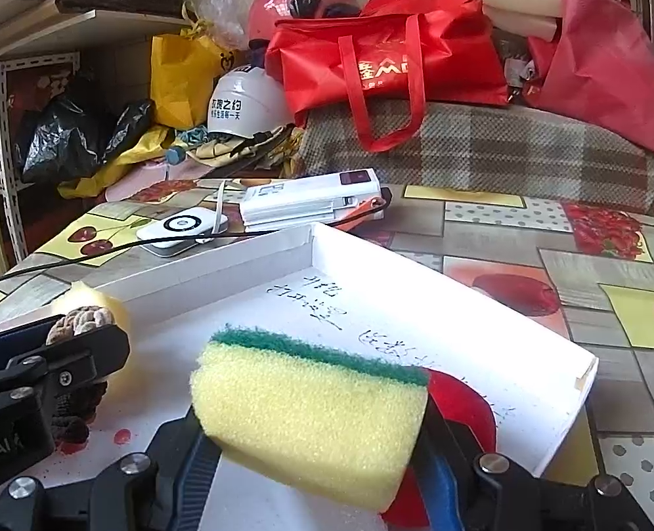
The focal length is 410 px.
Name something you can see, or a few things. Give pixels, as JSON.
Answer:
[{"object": "red soft ball", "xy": [467, 415]}]

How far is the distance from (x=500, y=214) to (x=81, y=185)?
3.200 feet

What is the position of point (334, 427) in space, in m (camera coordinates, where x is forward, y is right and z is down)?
(0.084, 0.002, 0.035)

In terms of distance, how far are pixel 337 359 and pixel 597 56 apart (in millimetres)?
688

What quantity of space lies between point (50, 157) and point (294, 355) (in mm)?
975

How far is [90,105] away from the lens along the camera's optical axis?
0.840m

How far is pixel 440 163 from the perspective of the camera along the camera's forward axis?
0.645 metres

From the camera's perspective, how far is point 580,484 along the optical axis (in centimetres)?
15.1

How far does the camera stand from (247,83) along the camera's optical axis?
0.771 metres

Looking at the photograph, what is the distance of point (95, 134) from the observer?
80.9 centimetres

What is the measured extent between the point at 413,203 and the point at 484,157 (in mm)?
228

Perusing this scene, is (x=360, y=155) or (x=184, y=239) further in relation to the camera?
(x=360, y=155)

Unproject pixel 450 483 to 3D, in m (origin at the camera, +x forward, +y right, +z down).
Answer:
(0.070, 0.025, 0.043)

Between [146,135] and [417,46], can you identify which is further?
[146,135]

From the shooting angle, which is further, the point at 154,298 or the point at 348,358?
the point at 154,298

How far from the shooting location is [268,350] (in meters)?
0.097

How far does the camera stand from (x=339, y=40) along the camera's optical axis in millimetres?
609

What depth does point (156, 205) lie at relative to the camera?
0.505 metres
